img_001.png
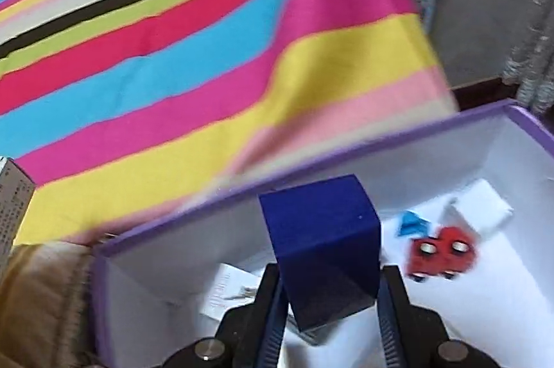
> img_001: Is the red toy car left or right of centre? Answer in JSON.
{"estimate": "right"}
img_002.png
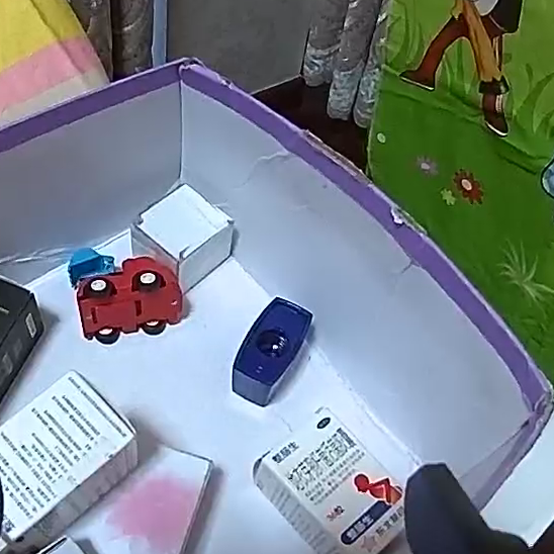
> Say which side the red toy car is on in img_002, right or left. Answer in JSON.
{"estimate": "left"}
